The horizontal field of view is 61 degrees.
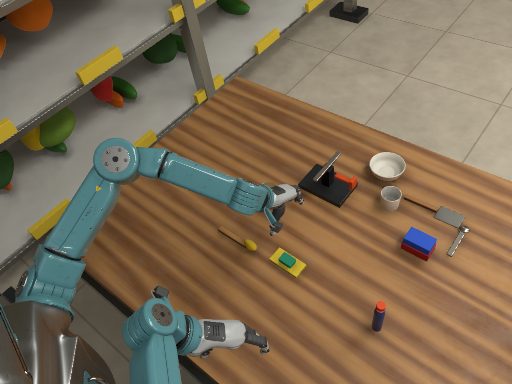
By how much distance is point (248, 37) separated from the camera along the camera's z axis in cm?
286.2

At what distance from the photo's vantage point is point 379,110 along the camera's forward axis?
2.737 meters

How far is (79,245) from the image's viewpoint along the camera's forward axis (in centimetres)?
88.2

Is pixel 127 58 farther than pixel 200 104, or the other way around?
pixel 200 104

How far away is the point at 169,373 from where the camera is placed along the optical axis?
63.5 cm

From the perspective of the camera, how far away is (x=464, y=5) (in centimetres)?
336.3

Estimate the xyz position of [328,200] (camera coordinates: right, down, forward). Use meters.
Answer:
(0.230, 0.027, 1.386)

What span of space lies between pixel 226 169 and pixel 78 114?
1.442 meters

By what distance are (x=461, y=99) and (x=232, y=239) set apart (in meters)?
2.043

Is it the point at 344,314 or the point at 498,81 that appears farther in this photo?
the point at 498,81

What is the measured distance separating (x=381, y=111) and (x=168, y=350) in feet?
7.811

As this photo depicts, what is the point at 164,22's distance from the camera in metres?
2.116

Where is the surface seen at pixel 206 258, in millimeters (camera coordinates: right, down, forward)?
(-150, 202, 1321)

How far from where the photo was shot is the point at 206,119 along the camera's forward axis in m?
1.736

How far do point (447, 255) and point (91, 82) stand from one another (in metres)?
1.569

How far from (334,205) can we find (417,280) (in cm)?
33.8

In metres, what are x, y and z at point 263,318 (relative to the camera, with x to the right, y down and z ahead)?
(0.020, 0.341, 1.176)

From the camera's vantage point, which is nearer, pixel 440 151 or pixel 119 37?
pixel 119 37

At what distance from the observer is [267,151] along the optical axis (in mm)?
1577

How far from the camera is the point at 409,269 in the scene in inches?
47.69

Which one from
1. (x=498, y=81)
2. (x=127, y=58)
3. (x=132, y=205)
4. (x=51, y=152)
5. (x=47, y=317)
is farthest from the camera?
(x=498, y=81)

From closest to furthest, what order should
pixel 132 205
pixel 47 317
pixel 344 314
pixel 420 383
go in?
pixel 47 317
pixel 420 383
pixel 344 314
pixel 132 205

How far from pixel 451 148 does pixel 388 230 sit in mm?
1406
